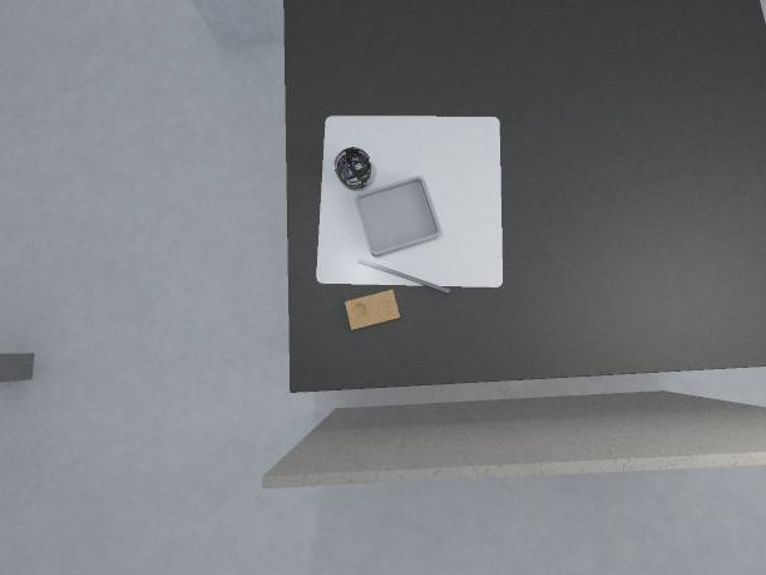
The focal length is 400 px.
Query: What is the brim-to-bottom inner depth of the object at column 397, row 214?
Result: 1.7 centimeters.
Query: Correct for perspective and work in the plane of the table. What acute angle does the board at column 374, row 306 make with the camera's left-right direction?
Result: 14 deg.
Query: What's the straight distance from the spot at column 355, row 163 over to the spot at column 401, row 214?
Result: 16.9 centimeters.
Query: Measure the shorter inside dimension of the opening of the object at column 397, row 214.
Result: 13.8 centimeters.
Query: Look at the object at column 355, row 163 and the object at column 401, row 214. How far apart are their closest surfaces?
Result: 1.5 centimeters.
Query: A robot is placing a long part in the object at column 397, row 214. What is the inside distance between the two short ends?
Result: 15.4 centimeters.
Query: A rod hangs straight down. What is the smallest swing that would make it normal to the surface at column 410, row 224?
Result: 0 deg.
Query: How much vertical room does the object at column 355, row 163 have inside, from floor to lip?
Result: 5.6 centimeters.
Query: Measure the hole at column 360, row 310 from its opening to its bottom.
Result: 0.8 centimeters.
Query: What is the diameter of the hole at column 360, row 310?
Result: 3.2 centimeters.
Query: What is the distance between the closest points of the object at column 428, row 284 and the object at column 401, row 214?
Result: 1.6 centimeters.
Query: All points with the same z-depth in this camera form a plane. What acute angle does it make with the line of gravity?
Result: 81 deg.
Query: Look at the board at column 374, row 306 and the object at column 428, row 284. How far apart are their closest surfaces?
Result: 3.4 centimeters.
